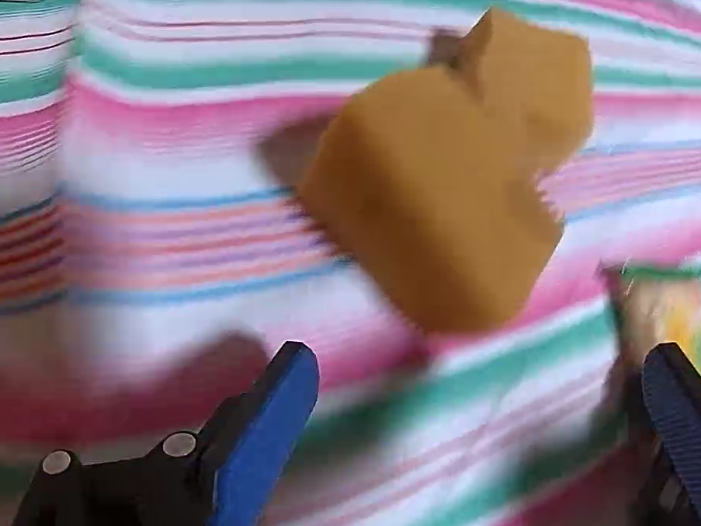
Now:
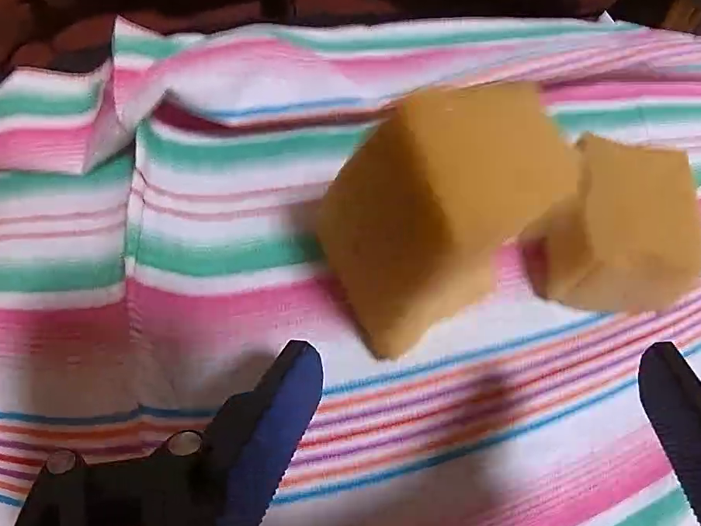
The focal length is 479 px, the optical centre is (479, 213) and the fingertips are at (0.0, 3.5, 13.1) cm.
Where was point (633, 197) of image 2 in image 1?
[530, 63]
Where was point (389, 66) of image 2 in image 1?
out of view
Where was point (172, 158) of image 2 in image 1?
out of view
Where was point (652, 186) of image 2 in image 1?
[548, 61]
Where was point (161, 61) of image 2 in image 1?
out of view
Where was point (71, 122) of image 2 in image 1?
out of view
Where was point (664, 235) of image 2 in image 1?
[552, 102]
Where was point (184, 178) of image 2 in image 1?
[132, 5]
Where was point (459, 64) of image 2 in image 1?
out of view
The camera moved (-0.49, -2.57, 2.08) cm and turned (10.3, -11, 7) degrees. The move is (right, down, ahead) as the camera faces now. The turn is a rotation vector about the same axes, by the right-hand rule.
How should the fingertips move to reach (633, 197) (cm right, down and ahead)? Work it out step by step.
In image 1: (530, 63)
Lens distortion: too large to triangulate
Depth ≈ 17.3 cm
Right of the camera ≈ 5.8 cm
Down from the camera ≈ -0.6 cm
Offset = (right, down, depth) - fingertips = (5.8, -0.6, 17.3) - (0.0, 3.5, 13.1) = (5.8, -4.1, 4.2) cm
Between the fingers? no
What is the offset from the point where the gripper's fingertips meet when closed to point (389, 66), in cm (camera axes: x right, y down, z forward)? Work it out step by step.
In image 1: out of view, so can't triangulate
Depth ≈ 20.6 cm
Right of the camera ≈ -4.1 cm
Down from the camera ≈ -6.6 cm
Offset = (right, down, depth) - fingertips = (-4.1, -6.6, 20.6) - (0.0, 3.5, 13.1) = (-4.1, -10.1, 7.5) cm
Between the fingers? no
